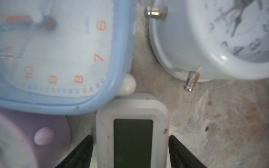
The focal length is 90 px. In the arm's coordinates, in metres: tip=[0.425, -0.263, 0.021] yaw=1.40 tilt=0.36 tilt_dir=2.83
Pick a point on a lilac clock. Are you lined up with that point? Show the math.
Lilac clock: pixel (21, 138)
Spot straight below the gripper: (133, 138)
Gap right in the image ≈ -0.071 m
Gap up in the image ≈ 0.024 m
Image right, in the arm's axes = (cos(yaw), sin(yaw)) = (cos(1.40), sin(1.40)) = (0.170, 0.985)
Image up, in the arm's axes = (-sin(yaw), cos(yaw)) = (-0.985, 0.170)
Move = gap right * image right + gap up * image up = -0.071 * (0.170, 0.985) + 0.024 * (-0.985, 0.170) = (-0.036, -0.066) m
Goal = tip + move = (0.425, -0.263) + (-0.036, -0.066) = (0.389, -0.329) m
Length of the move = sqrt((-0.036)^2 + (-0.066)^2) = 0.075 m
Lined up (within 0.02 m)? 0.075 >= 0.02, so no
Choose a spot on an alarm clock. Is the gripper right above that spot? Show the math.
Alarm clock: pixel (132, 131)
Spot straight below the gripper: (133, 138)
Gap right in the image ≈ -0.002 m
Gap up in the image ≈ 0.023 m
Image right, in the arm's axes = (cos(yaw), sin(yaw)) = (cos(1.40), sin(1.40)) = (0.170, 0.985)
Image up, in the arm's axes = (-sin(yaw), cos(yaw)) = (-0.985, 0.170)
Move = gap right * image right + gap up * image up = -0.002 * (0.170, 0.985) + 0.023 * (-0.985, 0.170) = (-0.023, 0.002) m
Goal = tip + move = (0.425, -0.263) + (-0.023, 0.002) = (0.402, -0.261) m
Length of the move = sqrt((-0.023)^2 + 0.002^2) = 0.023 m
Lined up (within 0.02 m)? 0.023 >= 0.02, so no
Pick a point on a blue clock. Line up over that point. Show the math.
Blue clock: pixel (58, 50)
Spot straight below the gripper: (133, 138)
Gap right in the image ≈ -0.044 m
Gap up in the image ≈ 0.074 m
Image right, in the arm's axes = (cos(yaw), sin(yaw)) = (cos(1.40), sin(1.40)) = (0.170, 0.985)
Image up, in the arm's axes = (-sin(yaw), cos(yaw)) = (-0.985, 0.170)
Move = gap right * image right + gap up * image up = -0.044 * (0.170, 0.985) + 0.074 * (-0.985, 0.170) = (-0.080, -0.031) m
Goal = tip + move = (0.425, -0.263) + (-0.080, -0.031) = (0.345, -0.294) m
Length of the move = sqrt((-0.080)^2 + (-0.031)^2) = 0.086 m
Lined up before moving (within 0.02 m)? 0.086 >= 0.02, so no
